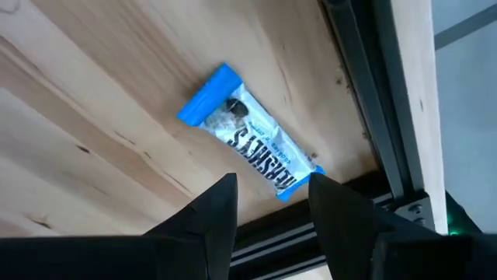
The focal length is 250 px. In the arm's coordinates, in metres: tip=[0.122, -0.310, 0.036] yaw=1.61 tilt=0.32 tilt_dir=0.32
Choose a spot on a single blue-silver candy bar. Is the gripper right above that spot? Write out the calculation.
Single blue-silver candy bar: pixel (250, 155)
Spot straight below the gripper: (266, 138)
Error right in the picture: about -0.009 m
Error up in the picture: about -0.010 m
Picture right, in the arm's axes = (cos(yaw), sin(yaw)) = (cos(1.61), sin(1.61)) = (-0.039, 0.999)
Picture up, in the arm's axes = (-sin(yaw), cos(yaw)) = (-0.999, -0.039)
Move = error right * picture right + error up * picture up = -0.009 * (-0.039, 0.999) + (-0.010) * (-0.999, -0.039) = (0.010, -0.009) m
Target = tip + move = (0.122, -0.310) + (0.010, -0.009) = (0.132, -0.319) m
Distance to move = sqrt(0.010^2 + (-0.009)^2) = 0.013 m
Lined up (within 0.02 m)? 0.013 < 0.02, so yes
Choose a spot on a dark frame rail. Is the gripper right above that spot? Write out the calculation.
Dark frame rail: pixel (365, 101)
Spot straight below the gripper: (266, 138)
Error right in the picture: about 0.045 m
Error up in the picture: about 0.024 m
Picture right, in the arm's axes = (cos(yaw), sin(yaw)) = (cos(1.61), sin(1.61)) = (-0.039, 0.999)
Picture up, in the arm's axes = (-sin(yaw), cos(yaw)) = (-0.999, -0.039)
Move = error right * picture right + error up * picture up = 0.045 * (-0.039, 0.999) + 0.024 * (-0.999, -0.039) = (-0.026, 0.044) m
Target = tip + move = (0.122, -0.310) + (-0.026, 0.044) = (0.096, -0.266) m
Distance to move = sqrt((-0.026)^2 + 0.044^2) = 0.051 m
Lined up (within 0.02 m)? 0.051 >= 0.02, so no
